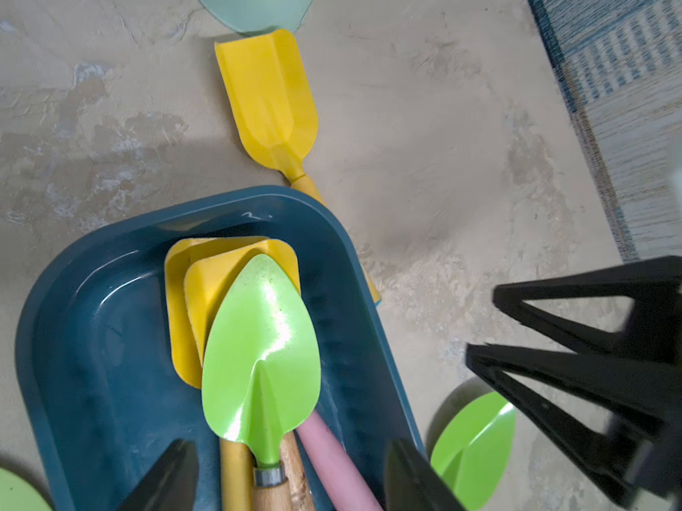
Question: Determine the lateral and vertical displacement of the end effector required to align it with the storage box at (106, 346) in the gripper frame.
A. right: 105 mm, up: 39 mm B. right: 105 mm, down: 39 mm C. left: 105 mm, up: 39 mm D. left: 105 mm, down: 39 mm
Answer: D

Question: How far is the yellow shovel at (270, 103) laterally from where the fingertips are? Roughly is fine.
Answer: left: 16 mm

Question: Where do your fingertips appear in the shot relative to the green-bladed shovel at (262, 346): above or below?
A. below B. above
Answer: A

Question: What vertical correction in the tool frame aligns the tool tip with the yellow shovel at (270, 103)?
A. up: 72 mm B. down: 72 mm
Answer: A

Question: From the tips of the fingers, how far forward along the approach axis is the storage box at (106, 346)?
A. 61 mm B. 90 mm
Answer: B

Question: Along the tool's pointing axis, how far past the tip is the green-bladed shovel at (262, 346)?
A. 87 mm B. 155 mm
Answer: A

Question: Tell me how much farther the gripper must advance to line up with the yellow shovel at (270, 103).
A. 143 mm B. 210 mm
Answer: B

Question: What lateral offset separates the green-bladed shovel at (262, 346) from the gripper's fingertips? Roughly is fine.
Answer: left: 17 mm

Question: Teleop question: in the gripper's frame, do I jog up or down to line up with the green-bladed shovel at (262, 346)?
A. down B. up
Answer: A

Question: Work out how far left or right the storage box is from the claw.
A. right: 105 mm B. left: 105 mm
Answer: B

